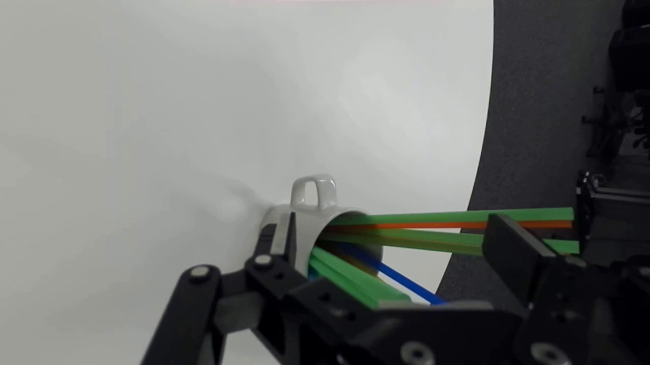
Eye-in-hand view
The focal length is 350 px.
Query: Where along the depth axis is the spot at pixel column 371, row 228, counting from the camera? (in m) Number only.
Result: 0.31
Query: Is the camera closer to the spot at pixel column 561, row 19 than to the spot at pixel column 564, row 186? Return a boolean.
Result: True
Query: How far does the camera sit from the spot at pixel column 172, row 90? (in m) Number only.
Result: 0.30
